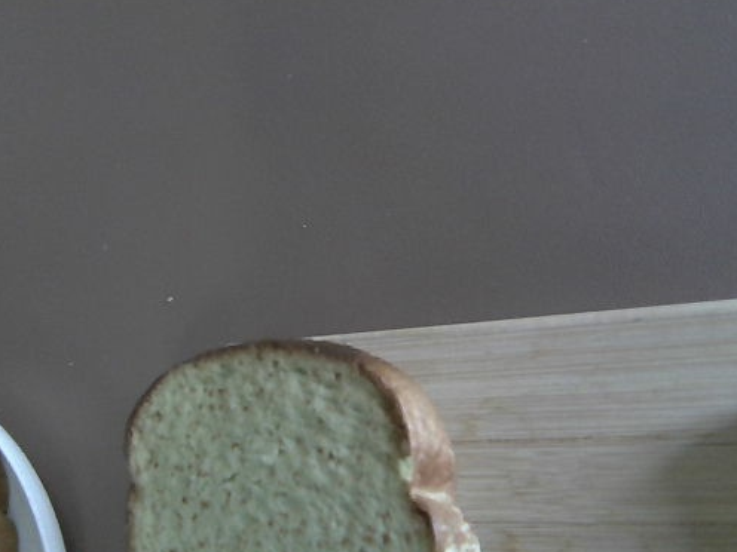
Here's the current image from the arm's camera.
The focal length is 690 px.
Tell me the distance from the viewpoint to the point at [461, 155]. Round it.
26 cm

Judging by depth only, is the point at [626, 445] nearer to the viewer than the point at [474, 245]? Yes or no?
yes

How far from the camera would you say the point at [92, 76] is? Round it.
31 cm

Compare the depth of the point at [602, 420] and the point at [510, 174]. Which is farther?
the point at [510, 174]

